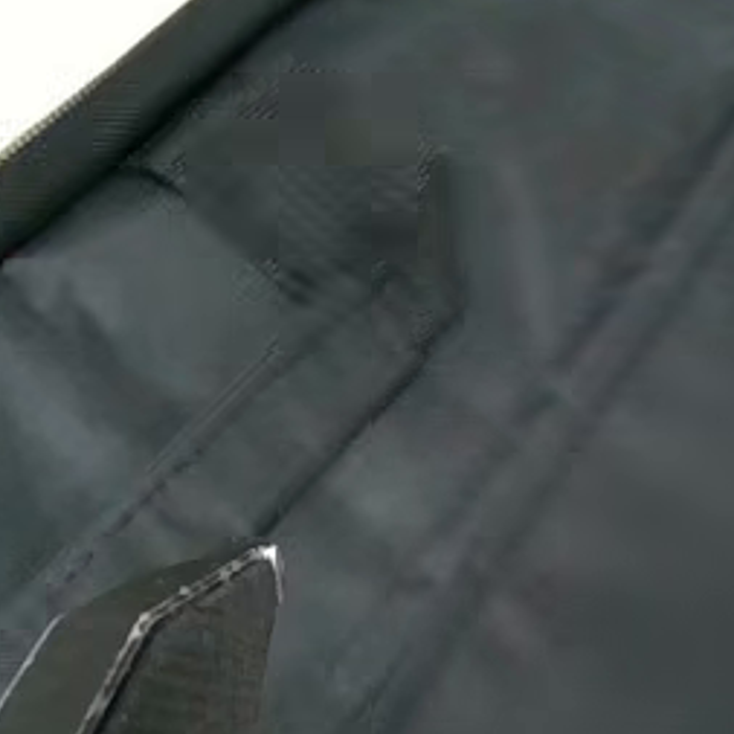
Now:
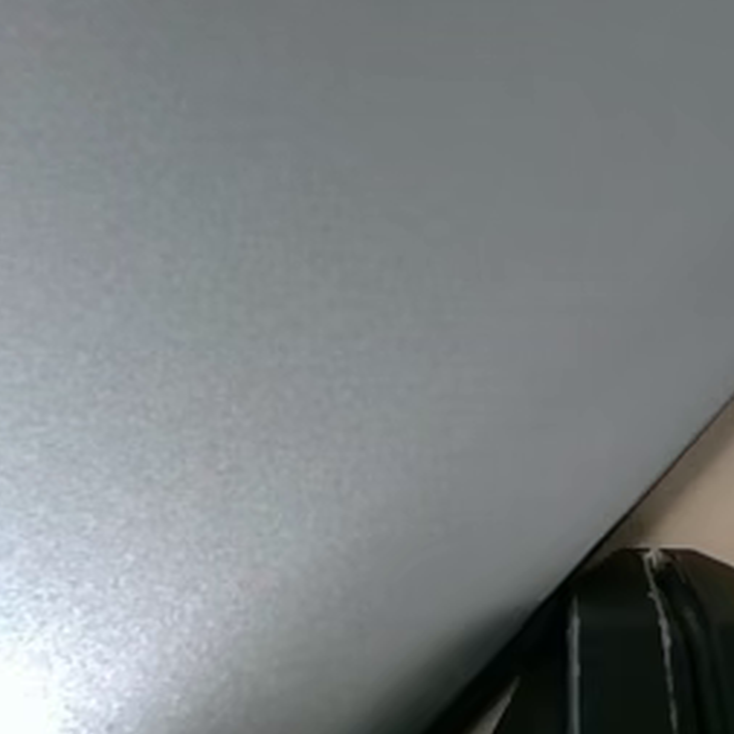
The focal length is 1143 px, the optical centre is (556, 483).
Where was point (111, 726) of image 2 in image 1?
out of view
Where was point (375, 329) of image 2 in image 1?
out of view
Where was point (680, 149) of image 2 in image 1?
out of view
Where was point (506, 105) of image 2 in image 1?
out of view
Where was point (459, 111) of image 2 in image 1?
out of view
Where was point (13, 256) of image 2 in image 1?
out of view
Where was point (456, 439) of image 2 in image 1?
out of view
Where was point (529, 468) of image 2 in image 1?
out of view
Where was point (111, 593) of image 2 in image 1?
out of view
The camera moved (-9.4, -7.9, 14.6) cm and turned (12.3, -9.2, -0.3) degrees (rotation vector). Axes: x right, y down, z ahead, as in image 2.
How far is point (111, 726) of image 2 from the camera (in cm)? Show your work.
Match in image 1: out of view, so can't triangulate
Depth ≈ 6.7 cm
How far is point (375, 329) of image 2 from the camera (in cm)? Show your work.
Match in image 1: out of view, so can't triangulate
Depth ≈ 7.8 cm
